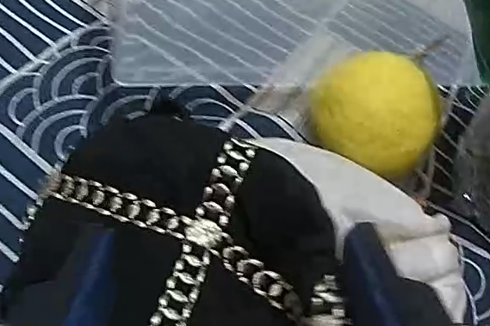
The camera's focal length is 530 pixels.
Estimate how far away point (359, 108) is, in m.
0.183
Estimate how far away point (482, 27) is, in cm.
16.4
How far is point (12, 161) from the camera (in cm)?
16.7
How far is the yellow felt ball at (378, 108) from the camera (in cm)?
19.9
